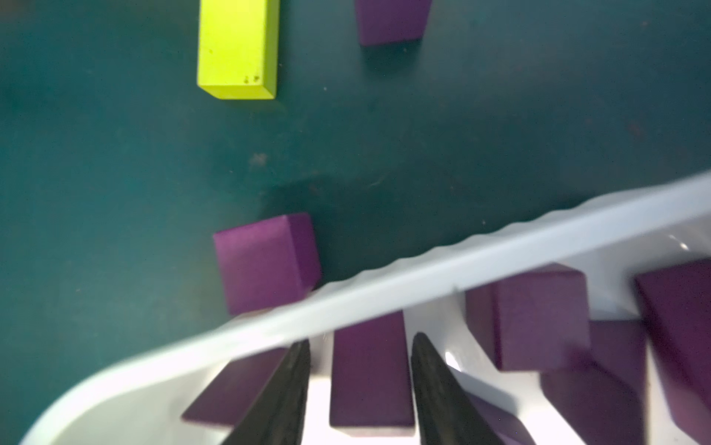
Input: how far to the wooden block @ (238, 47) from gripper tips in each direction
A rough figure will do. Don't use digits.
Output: Two inches left, four inches up, three inches forward.
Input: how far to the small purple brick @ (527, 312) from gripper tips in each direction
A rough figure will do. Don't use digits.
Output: Two inches right, one inch up, zero inches back.
